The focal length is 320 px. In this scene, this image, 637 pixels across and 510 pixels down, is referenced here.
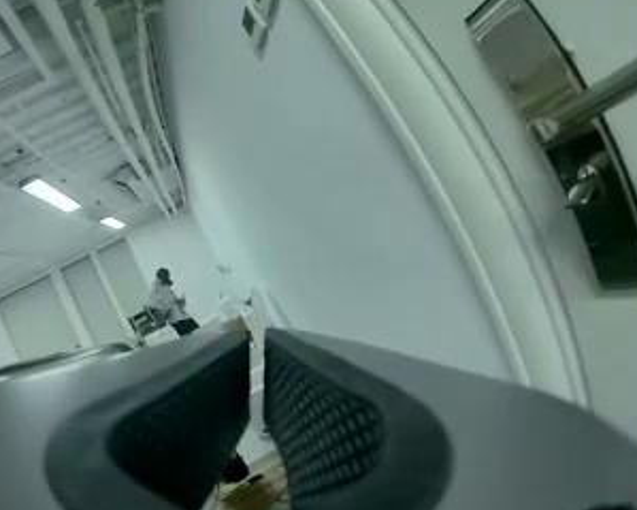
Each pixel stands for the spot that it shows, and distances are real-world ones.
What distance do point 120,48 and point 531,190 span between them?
212.6cm

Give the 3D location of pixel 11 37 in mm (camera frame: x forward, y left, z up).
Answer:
(804, 1346, 910)

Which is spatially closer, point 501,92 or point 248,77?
point 501,92

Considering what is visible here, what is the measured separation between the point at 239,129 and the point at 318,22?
0.695 metres

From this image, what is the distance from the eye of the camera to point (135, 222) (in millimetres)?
3614

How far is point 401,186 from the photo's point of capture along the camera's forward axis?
0.540m

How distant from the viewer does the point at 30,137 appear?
1.661m

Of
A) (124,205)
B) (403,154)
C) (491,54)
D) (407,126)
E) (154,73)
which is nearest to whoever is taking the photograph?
(491,54)

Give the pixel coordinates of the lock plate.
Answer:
(563,167)

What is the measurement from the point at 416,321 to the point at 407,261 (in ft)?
0.551

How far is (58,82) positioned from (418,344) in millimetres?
2298

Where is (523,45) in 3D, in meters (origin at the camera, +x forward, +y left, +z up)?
(0.253, -0.208, 0.185)

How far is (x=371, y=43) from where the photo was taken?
0.387 meters

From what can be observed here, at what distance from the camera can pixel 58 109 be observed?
1629mm

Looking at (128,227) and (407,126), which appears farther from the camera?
(128,227)

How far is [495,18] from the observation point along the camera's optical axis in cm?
25.4

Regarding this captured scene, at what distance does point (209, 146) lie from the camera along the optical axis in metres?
1.600

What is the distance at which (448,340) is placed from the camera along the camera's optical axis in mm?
666
